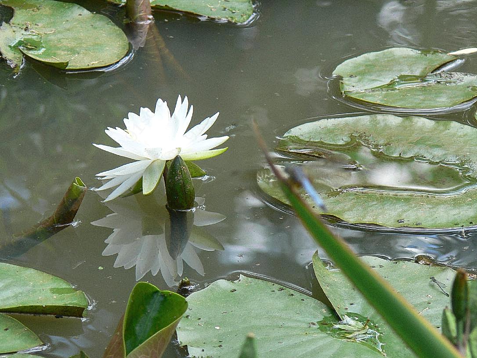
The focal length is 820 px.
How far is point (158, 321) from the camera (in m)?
0.538
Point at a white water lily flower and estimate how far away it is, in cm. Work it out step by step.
Pixel: (156, 145)
Edges: (96, 175), (218, 113)
Apparent span = √((218 − 96)² + (175 − 113)²) = 137 px
True span ≈ 12.0 cm
Distance = focal length × true span / apparent span = 820 × 12.0 / 137 = 71.8 cm
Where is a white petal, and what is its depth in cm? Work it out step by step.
Pixel: (127, 168)
Edges: (95, 175), (151, 162)
Apparent span = √((151 − 95)² + (175 − 162)²) = 57 px
True span ≈ 5.0 cm
Distance = focal length × true span / apparent span = 820 × 5.0 / 57 = 71.9 cm
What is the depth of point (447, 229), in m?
0.717
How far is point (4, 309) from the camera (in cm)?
61.5
